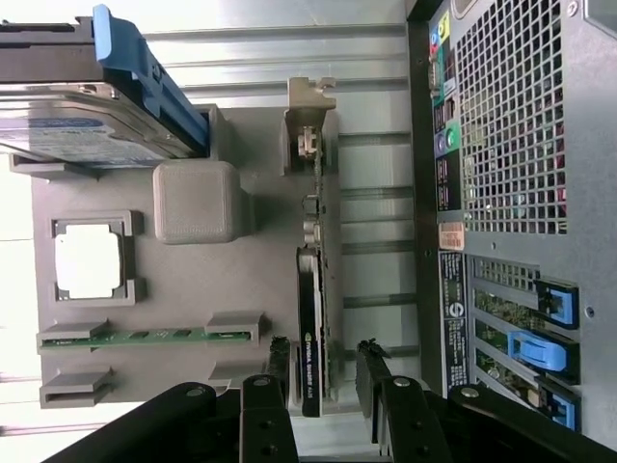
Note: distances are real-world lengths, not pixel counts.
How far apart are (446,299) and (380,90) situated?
159mm

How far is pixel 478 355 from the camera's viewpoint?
25.6 centimetres

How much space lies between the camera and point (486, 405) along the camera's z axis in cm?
9.3

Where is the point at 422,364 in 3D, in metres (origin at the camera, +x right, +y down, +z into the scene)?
(0.083, 0.092, 0.272)

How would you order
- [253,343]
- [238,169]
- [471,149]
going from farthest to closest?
[238,169]
[253,343]
[471,149]

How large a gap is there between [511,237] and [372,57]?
0.174 meters

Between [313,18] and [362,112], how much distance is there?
7.7 centimetres

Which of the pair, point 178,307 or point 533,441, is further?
point 178,307

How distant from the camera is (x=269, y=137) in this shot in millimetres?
273

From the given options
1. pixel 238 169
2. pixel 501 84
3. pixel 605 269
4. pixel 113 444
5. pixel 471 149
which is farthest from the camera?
pixel 238 169

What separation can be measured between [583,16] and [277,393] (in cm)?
15.6

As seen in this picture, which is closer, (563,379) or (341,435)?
(563,379)

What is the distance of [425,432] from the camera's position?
8.0 centimetres

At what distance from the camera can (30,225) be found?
273mm

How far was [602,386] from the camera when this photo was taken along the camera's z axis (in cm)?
12.7

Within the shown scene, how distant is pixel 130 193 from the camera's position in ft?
0.879

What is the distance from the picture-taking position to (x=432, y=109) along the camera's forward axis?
0.857 feet

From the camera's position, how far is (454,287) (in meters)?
0.267

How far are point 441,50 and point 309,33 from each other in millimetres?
96

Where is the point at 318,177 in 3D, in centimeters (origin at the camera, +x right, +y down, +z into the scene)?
(0.6, -3.1, 20.0)

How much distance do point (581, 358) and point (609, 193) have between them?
5.9cm

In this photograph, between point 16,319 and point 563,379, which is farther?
point 16,319

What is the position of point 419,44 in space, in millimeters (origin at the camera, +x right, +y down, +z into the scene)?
(78, -132, 261)
